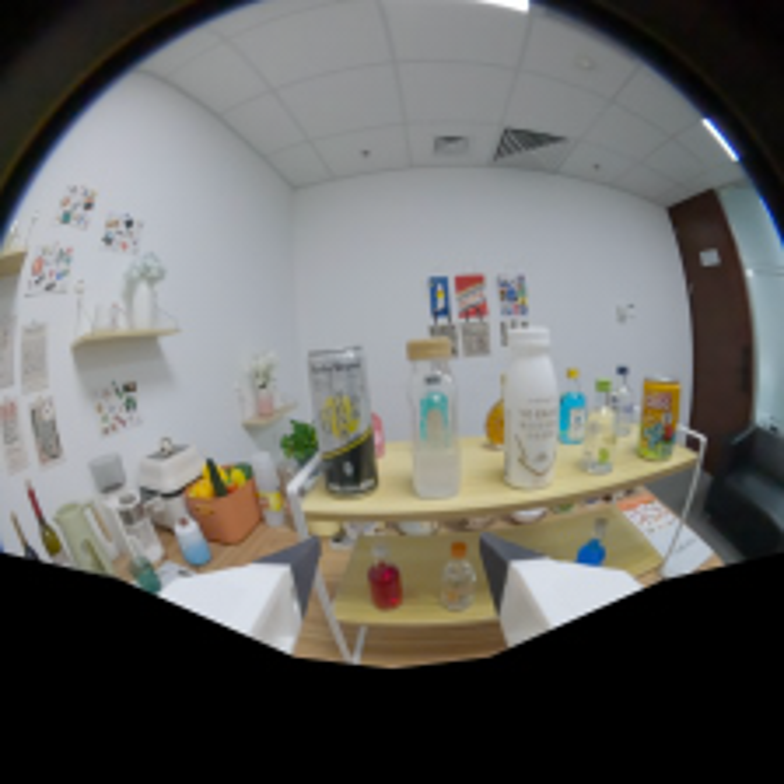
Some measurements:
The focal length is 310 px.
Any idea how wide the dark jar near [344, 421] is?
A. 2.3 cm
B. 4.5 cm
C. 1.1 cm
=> B.
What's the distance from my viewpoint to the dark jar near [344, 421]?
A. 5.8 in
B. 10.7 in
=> B.
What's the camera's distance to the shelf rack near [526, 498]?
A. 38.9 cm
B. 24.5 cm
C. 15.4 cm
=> B.
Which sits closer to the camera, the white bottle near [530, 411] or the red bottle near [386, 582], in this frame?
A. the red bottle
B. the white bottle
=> B.
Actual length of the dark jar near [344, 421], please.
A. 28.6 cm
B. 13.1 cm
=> B.
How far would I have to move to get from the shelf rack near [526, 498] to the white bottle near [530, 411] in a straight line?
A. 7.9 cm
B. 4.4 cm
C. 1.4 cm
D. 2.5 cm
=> A.
